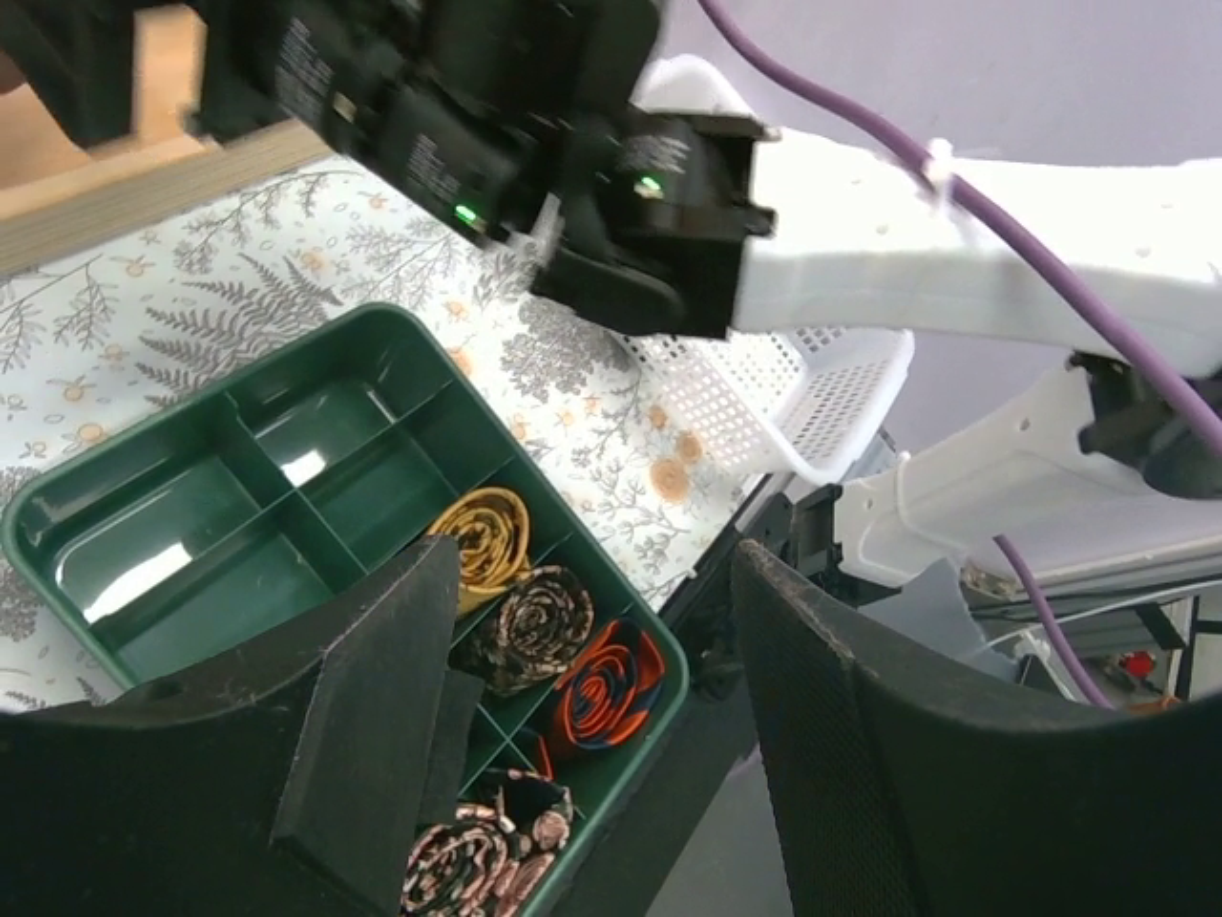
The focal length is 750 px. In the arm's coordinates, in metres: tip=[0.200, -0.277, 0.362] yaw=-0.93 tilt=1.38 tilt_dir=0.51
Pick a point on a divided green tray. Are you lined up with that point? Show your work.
Divided green tray: pixel (115, 554)
Where the gripper would land if lowered vertically: (250, 728)
Offset right in the picture ≈ -0.085 m
Offset up in the picture ≈ 0.080 m
Picture right, in the arm's axes = (cos(yaw), sin(yaw)) = (cos(-0.93), sin(-0.93)) = (0.598, -0.802)
Picture up, in the arm's axes = (-sin(yaw), cos(yaw)) = (0.802, 0.598)
Move = offset right × picture right + offset up × picture up = -0.085 × (0.598, -0.802) + 0.080 × (0.802, 0.598) = (0.013, 0.116) m
New position = tip + move = (0.200, -0.277) + (0.013, 0.116) = (0.213, -0.161) m
Distance to move = √(0.013² + 0.116²) = 0.117 m
Lined up (within 0.02 m)? 0.117 ≥ 0.02, so no
